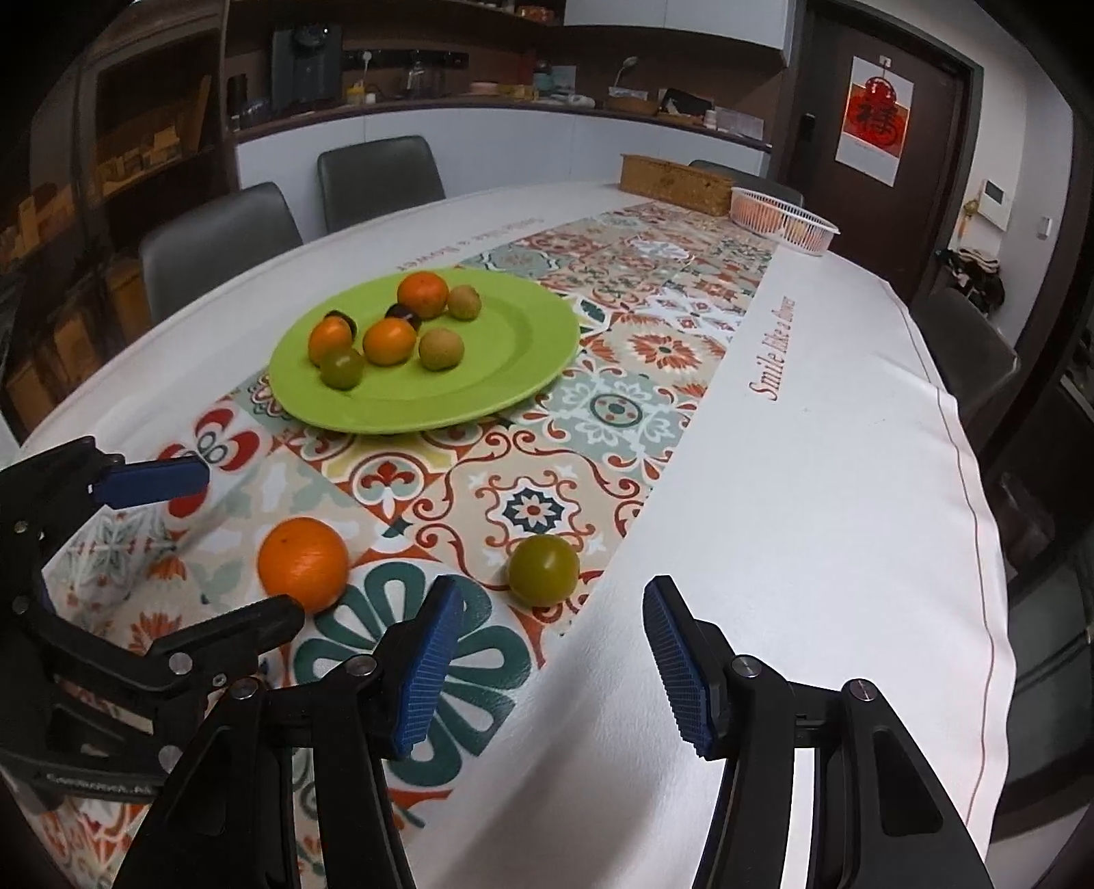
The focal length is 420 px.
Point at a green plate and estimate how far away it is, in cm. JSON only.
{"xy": [520, 329], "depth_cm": 29.3}
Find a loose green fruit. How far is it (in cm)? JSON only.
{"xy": [542, 567], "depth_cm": 15.3}
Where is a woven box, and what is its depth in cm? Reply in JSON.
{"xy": [677, 178], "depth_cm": 74.7}
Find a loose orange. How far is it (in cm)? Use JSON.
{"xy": [303, 561], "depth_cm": 13.3}
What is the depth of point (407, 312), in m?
0.271
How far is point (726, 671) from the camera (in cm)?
7.7
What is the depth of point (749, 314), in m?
0.380
